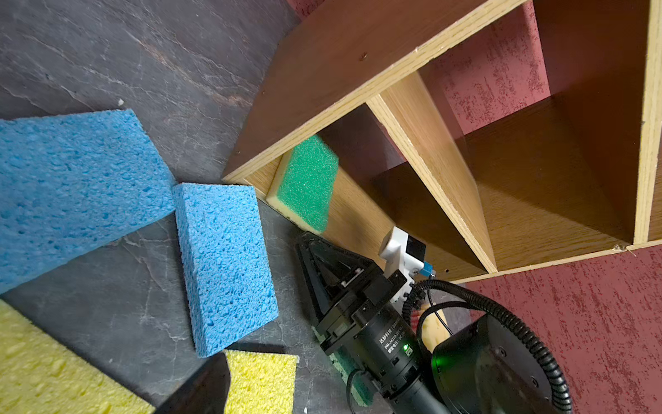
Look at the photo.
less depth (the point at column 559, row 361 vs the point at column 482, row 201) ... the point at column 482, row 201
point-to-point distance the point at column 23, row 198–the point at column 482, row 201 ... 473mm
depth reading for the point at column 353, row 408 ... 328mm
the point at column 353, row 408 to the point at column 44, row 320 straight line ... 292mm
